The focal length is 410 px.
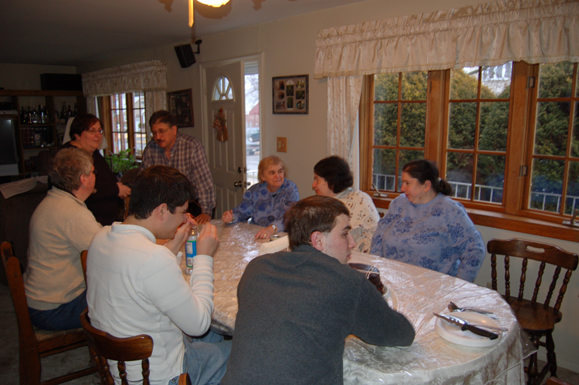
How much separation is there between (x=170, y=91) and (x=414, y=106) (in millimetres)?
3549

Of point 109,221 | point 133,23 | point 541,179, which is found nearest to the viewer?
point 541,179

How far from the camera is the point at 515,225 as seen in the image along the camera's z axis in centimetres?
271

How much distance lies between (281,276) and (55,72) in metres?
8.23

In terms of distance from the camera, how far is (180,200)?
4.68ft

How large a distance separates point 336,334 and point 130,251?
668 mm

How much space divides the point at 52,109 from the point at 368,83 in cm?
633

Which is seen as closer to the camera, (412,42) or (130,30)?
(412,42)

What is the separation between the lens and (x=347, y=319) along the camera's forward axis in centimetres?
109

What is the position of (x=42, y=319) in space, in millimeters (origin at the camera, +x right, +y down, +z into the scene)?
(-1214, 621, 1989)

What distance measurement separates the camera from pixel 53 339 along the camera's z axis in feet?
6.57

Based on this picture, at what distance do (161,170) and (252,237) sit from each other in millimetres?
1242

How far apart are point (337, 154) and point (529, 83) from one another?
1502 mm

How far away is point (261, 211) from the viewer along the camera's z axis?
9.87 feet

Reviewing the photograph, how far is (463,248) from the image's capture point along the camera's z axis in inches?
90.5

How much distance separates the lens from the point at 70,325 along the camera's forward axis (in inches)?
80.7

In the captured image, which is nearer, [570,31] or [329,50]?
[570,31]

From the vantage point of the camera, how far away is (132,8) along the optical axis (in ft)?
11.8

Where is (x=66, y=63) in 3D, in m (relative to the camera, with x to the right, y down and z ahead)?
(-4.10, -2.36, 7.43)

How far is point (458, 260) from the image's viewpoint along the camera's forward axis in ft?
7.73

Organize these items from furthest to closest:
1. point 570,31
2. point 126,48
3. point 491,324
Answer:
point 126,48
point 570,31
point 491,324

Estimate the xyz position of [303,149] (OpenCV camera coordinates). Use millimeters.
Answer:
(139, -422, 3955)
